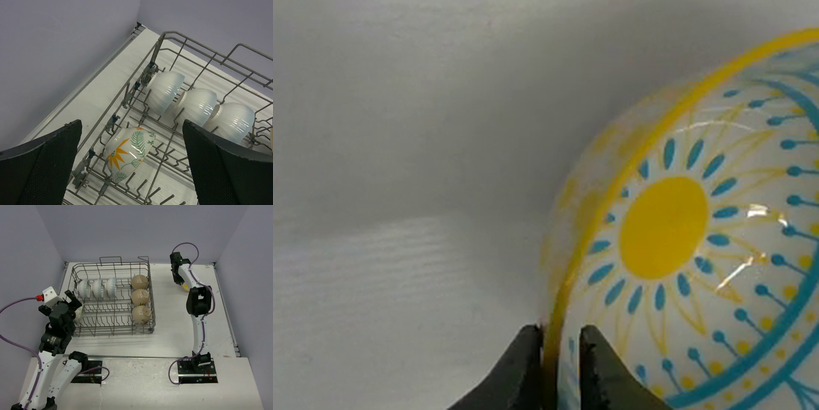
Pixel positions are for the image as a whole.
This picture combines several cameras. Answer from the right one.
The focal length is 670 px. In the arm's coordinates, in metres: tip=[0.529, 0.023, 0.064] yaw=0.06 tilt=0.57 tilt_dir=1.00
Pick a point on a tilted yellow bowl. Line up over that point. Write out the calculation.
Tilted yellow bowl: at (760, 249)
Spot straight below the gripper: (504, 243)
Offset right in the image ≈ 0.077 m
Offset up in the image ≈ -0.009 m
Image right, in the arm's axes = (cos(yaw), sin(yaw)) = (cos(0.06), sin(0.06)) = (0.998, 0.060)
Image up, in the arm's axes = (-sin(yaw), cos(yaw)) = (-0.060, 0.998)
Move = offset right · image right + offset up · image up = 0.077 · (0.998, 0.060) + (-0.009) · (-0.060, 0.998) = (0.077, -0.004) m
New position = tip + move = (0.529, 0.023) + (0.077, -0.004) = (0.606, 0.019) m
Distance to move = √(0.077² + (-0.004)²) = 0.077 m
Lined up to begin with (within 0.02 m)? 0.077 ≥ 0.02, so no
